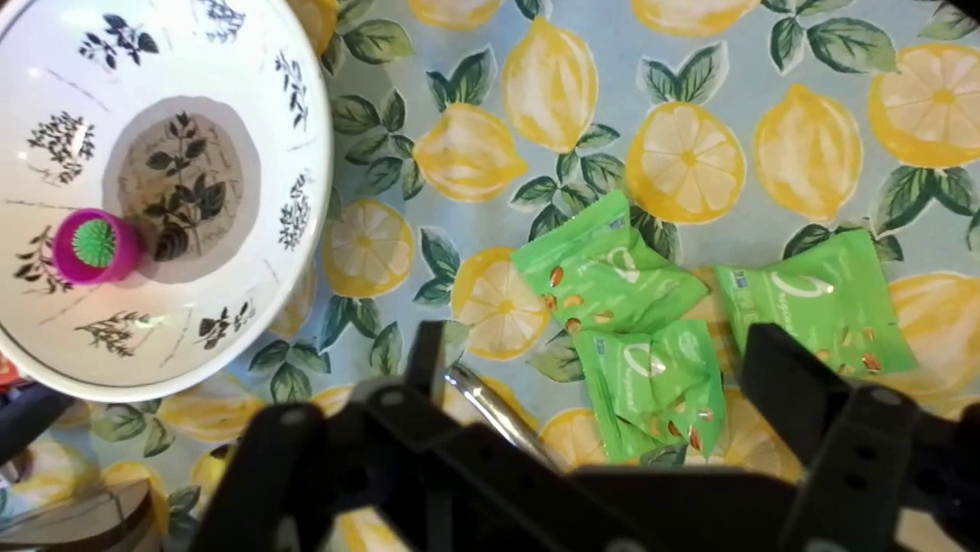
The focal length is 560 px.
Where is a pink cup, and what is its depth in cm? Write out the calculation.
Location: (127, 251)
Opposite edges: (96, 208), (96, 283)
Size in the image = 283 − 208 = 75 px
Actual size ≈ 5.9 cm
Depth = focal length × actual size ÷ size in the image = 560 × 5.9 ÷ 75 = 44.1 cm
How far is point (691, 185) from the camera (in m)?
0.367
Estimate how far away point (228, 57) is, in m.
0.447
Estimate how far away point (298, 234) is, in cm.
41.5
